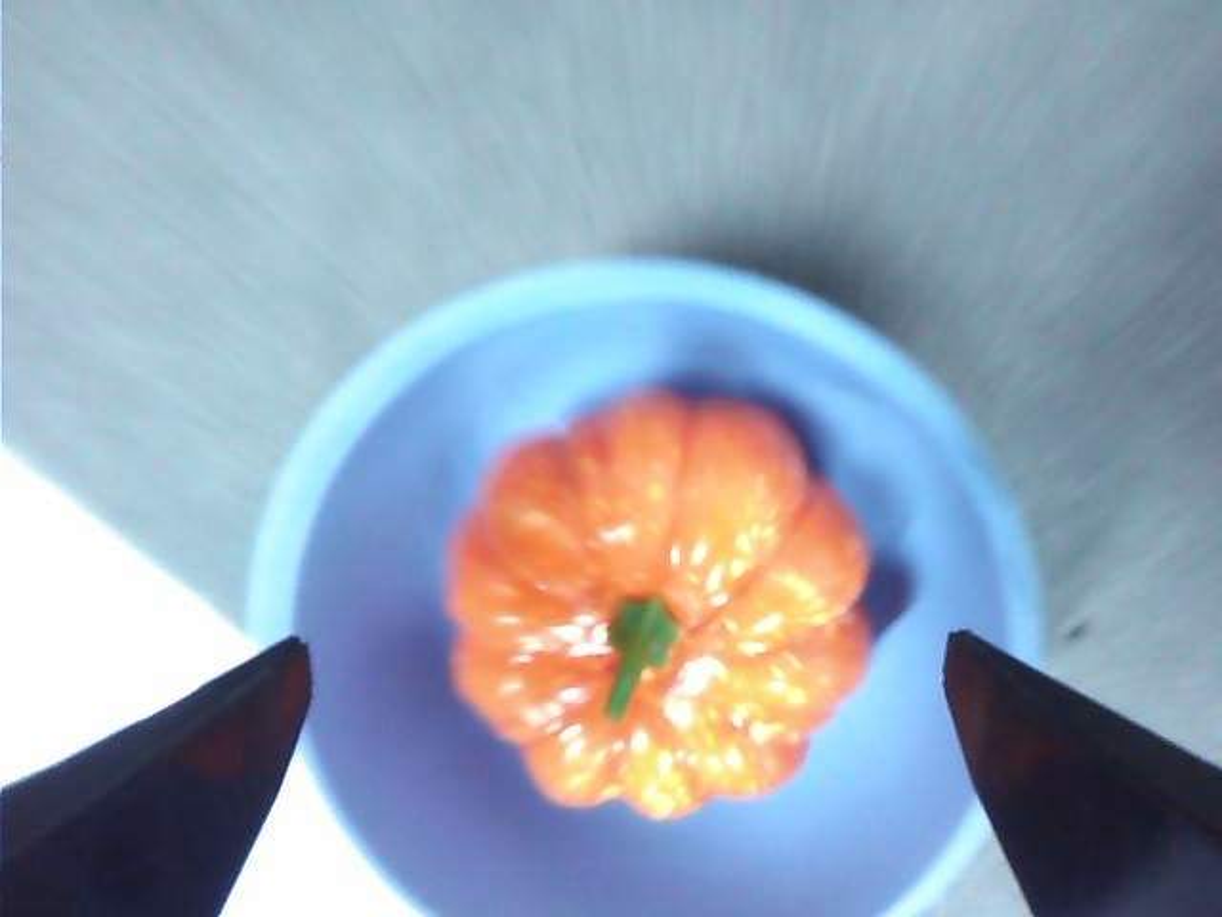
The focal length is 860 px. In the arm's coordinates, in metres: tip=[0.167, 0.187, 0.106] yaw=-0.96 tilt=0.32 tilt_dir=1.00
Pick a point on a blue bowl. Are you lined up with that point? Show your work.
Blue bowl: at (875, 826)
Where the gripper would land: (649, 615)
Error right in the picture ≈ 0.044 m
Error up in the picture ≈ -0.048 m
Picture right, in the arm's axes = (cos(yaw), sin(yaw)) = (cos(-0.96), sin(-0.96)) = (0.574, -0.819)
Picture up, in the arm's axes = (-sin(yaw), cos(yaw)) = (0.819, 0.574)
Move = error right * picture right + error up * picture up = 0.044 * (0.574, -0.819) + (-0.048) * (0.819, 0.574) = (-0.014, -0.064) m
Goal = tip + move = (0.167, 0.187) + (-0.014, -0.064) = (0.153, 0.123) m
Length of the move = sqrt((-0.014)^2 + (-0.064)^2) = 0.066 m
Lined up (within 0.02 m)? 0.066 >= 0.02, so no
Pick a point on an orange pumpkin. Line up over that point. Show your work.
Orange pumpkin: at (659, 574)
Where the gripper would land: (649, 615)
Error right in the picture ≈ 0.002 m
Error up in the picture ≈ 0.007 m
Picture right, in the arm's axes = (cos(yaw), sin(yaw)) = (cos(-0.96), sin(-0.96)) = (0.574, -0.819)
Picture up, in the arm's axes = (-sin(yaw), cos(yaw)) = (0.819, 0.574)
Move = error right * picture right + error up * picture up = 0.002 * (0.574, -0.819) + 0.007 * (0.819, 0.574) = (0.007, 0.002) m
Goal = tip + move = (0.167, 0.187) + (0.007, 0.002) = (0.174, 0.189) m
Length of the move = sqrt(0.007^2 + 0.002^2) = 0.007 m
Lined up already (within 0.02 m)? 0.007 < 0.02, so yes
